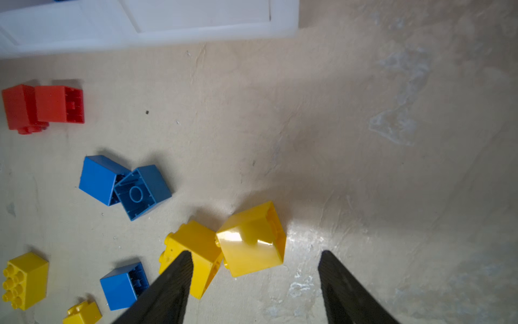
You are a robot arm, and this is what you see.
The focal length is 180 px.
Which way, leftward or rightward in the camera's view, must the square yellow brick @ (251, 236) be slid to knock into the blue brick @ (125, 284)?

leftward

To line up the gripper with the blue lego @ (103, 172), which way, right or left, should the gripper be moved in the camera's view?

left

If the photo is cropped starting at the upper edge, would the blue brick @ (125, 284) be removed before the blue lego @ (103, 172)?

no

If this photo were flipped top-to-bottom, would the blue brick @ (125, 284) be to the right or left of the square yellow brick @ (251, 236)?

left

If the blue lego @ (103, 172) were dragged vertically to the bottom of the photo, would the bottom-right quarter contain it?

no

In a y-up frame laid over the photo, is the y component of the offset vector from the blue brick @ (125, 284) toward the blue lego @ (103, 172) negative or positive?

positive

